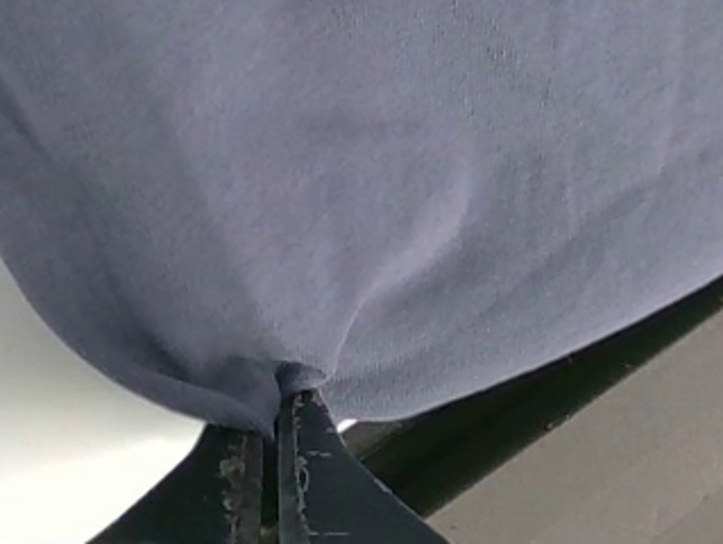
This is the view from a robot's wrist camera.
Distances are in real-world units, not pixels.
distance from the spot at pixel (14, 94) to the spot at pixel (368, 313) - 3 inches.
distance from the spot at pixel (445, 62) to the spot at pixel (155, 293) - 2 inches.
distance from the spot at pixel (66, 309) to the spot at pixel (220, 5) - 2 inches.
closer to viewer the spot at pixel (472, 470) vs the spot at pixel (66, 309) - The spot at pixel (66, 309).
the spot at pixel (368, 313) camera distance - 6 inches.
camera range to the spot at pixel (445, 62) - 6 inches.
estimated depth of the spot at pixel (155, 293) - 5 inches.
